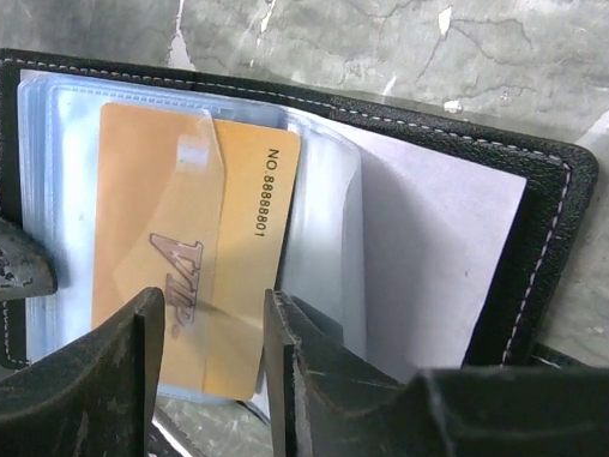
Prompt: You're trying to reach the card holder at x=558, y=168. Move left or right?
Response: right

